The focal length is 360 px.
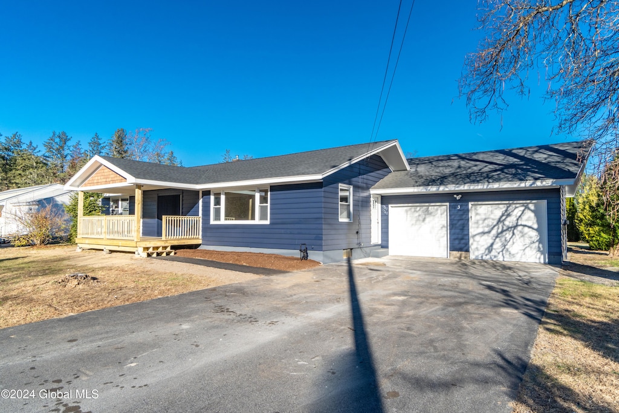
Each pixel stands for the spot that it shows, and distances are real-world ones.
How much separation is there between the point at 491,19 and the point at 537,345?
6281 millimetres

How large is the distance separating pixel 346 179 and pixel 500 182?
518 centimetres

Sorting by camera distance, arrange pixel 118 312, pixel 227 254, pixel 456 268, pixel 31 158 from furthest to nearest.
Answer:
pixel 31 158 → pixel 227 254 → pixel 456 268 → pixel 118 312

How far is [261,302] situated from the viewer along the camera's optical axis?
6.59 metres

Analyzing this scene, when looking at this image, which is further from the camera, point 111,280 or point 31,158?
point 31,158

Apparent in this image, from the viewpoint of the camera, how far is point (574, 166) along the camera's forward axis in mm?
11477

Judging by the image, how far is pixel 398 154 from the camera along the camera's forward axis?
50.3ft

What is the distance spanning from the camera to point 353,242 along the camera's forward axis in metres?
13.5

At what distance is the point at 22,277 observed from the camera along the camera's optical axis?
861cm

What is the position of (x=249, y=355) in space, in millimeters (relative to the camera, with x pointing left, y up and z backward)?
(674, -1690, -4031)

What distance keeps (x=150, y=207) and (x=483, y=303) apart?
16.0 meters

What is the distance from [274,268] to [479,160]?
9994 mm

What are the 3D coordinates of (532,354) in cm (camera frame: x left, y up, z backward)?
(-255, -169, -407)

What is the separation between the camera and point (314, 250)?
1204cm

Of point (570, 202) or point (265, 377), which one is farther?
point (570, 202)

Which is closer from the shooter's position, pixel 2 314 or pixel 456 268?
pixel 2 314

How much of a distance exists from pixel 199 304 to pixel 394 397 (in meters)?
4.28

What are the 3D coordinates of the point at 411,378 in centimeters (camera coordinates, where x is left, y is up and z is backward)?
(-99, -168, -348)

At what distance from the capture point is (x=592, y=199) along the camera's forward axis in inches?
668

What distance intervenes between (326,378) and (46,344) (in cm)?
346

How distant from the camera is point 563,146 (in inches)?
554

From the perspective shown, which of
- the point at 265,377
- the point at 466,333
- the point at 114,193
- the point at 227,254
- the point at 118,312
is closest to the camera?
the point at 265,377

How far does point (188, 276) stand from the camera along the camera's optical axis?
925cm
